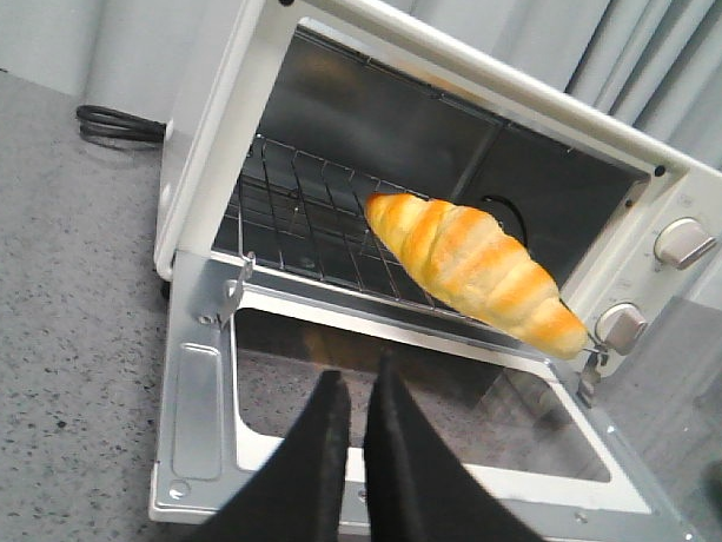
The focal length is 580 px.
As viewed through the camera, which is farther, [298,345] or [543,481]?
[298,345]

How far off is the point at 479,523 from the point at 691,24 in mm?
852

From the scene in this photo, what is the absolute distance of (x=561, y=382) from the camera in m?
0.403

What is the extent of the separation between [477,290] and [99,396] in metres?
0.198

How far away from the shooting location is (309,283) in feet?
1.176

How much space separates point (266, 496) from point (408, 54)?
26.6 centimetres

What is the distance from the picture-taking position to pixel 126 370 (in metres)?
0.294

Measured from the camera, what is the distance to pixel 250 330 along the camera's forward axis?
36.2cm

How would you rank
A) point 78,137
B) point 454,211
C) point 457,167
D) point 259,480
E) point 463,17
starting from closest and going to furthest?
point 259,480 < point 454,211 < point 78,137 < point 457,167 < point 463,17

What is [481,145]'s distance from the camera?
1.854 feet

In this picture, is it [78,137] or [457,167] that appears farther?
[457,167]

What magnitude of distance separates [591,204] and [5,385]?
1.253 feet

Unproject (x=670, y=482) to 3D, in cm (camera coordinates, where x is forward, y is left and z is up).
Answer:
(43.1, -22.4, -15.3)

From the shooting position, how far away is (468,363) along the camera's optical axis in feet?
1.276

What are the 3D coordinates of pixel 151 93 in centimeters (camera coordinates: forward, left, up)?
(59.8, 21.7, 18.4)

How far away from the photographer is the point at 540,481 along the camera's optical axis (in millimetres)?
304

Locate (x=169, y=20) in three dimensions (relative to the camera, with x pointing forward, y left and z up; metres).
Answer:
(0.567, 0.189, 0.247)

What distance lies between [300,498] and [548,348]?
0.945 ft

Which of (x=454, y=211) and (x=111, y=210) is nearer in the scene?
(x=454, y=211)

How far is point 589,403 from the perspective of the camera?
0.389 m

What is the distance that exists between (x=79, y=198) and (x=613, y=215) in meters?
0.377

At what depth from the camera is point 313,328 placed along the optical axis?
1.297 feet

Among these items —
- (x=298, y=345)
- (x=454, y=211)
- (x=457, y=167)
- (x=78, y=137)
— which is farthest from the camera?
(x=457, y=167)
